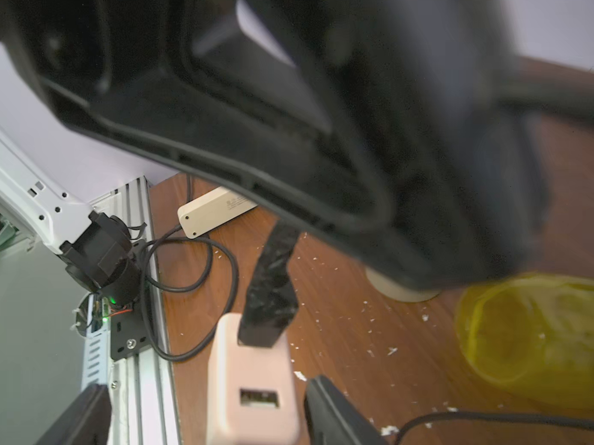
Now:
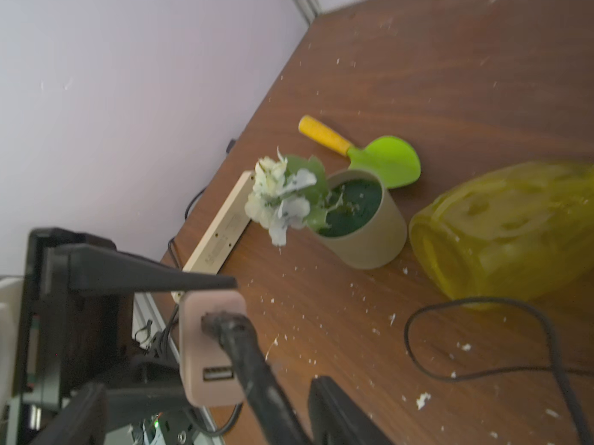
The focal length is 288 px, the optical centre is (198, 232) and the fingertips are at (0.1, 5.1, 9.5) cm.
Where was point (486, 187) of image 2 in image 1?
[579, 293]
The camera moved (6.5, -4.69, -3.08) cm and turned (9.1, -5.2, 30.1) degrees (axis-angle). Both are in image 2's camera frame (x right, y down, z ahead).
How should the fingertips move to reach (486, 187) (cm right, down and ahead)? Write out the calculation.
In image 1: (579, 293)
Lens distortion: small
With the camera's turn undone = (579, 293) rotated by (-9.1, 5.2, -30.1) degrees = (643, 115)
Parallax in x = 643 - 486 = 157 px
Pixels from centre = 643 - 198 = 445 px
Depth = (focal length × move right - pixels from centre × move ahead) / parallax = (288 × 6.5 - 445 × (-3.08)) / 157 = (1872 - (-1370.6)) / 157 = 3242.6 / 157 = 20.7 cm
Right of the camera ≈ 20.7 cm
Down from the camera ≈ -3.0 cm
Offset = (right, down, depth) - fingertips = (20.7, -3.0, 20.7) - (0.1, 5.1, 9.5) = (20.6, -8.1, 11.2) cm
Between the fingers? no
